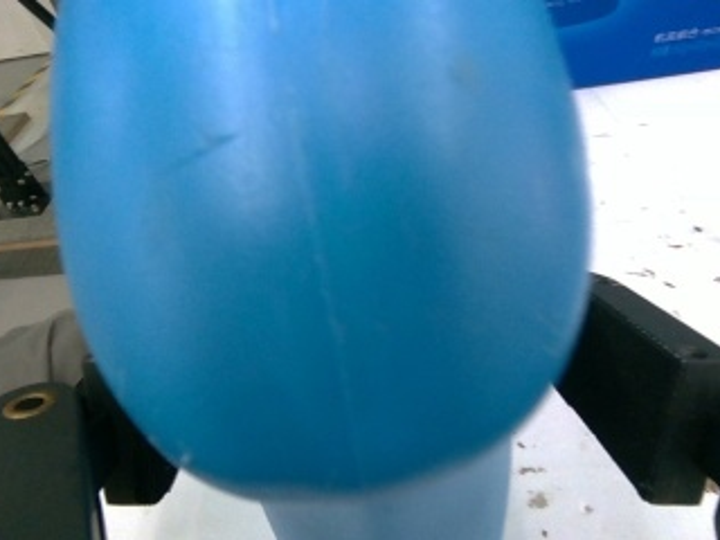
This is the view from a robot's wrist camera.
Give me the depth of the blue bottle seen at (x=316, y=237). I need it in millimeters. Roughly 45 millimeters.
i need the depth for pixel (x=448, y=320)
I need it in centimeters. Around 4.9 centimeters.
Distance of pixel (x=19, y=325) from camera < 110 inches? Yes
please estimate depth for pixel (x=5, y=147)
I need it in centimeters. Maybe 135.0 centimeters.
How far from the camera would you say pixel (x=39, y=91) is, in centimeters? About 210.2 centimeters from the camera.
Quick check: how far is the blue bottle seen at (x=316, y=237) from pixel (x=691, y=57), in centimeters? It's about 38.2 centimeters.
